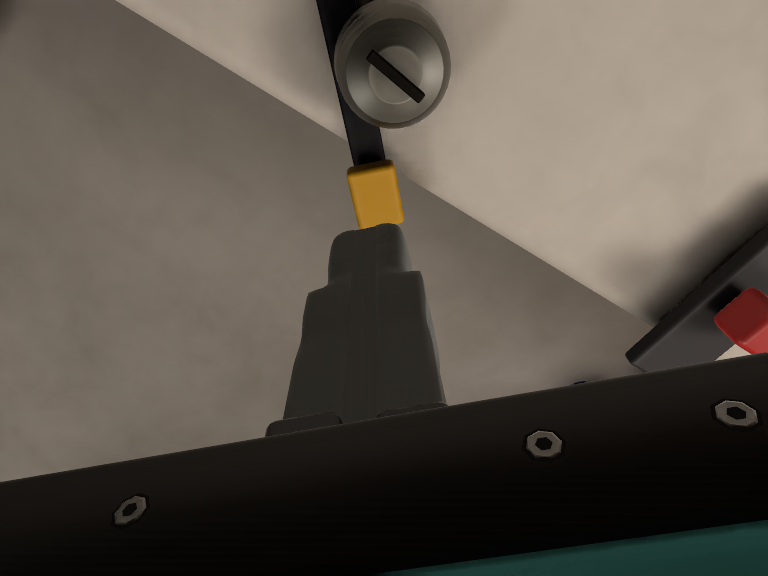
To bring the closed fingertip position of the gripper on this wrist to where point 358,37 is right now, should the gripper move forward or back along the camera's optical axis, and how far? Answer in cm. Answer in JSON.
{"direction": "forward", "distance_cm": 6.7}

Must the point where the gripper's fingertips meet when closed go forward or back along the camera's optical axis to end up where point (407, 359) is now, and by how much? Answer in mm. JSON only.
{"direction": "back", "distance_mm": 58}

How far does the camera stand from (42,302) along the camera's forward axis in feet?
4.12

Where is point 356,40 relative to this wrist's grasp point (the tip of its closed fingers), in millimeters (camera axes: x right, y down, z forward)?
(-9, -97, 68)

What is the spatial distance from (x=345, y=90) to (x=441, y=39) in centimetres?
4.8

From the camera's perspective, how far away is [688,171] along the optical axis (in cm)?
29.5

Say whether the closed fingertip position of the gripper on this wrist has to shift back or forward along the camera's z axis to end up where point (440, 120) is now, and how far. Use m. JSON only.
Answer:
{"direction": "forward", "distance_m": 0.120}

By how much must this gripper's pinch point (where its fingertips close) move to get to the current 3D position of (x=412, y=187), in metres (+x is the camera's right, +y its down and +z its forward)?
(0.066, -0.214, 0.988)

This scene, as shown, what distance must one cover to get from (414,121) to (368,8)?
0.05 metres

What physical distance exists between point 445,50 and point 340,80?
0.05 meters

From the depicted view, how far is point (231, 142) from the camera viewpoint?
1.07 meters

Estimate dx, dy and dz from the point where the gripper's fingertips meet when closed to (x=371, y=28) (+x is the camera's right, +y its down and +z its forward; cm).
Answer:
(-0.2, -10.1, 6.5)

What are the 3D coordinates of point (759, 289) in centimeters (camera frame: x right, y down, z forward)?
(23.0, 0.1, 31.5)

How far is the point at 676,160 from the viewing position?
29.1cm

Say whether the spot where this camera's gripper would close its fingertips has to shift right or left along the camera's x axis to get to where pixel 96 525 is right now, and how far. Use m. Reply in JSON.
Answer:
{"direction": "left", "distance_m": 0.032}

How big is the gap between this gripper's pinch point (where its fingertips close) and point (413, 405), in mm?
74

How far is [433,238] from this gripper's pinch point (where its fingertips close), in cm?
107.2

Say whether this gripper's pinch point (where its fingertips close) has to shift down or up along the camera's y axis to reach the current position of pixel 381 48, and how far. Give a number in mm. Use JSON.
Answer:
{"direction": "up", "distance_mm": 93}

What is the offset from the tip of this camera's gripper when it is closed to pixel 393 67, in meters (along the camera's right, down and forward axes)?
(0.007, -0.085, 0.066)

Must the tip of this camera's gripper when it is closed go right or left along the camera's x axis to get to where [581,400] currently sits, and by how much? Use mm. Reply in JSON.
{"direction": "right", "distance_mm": 27}
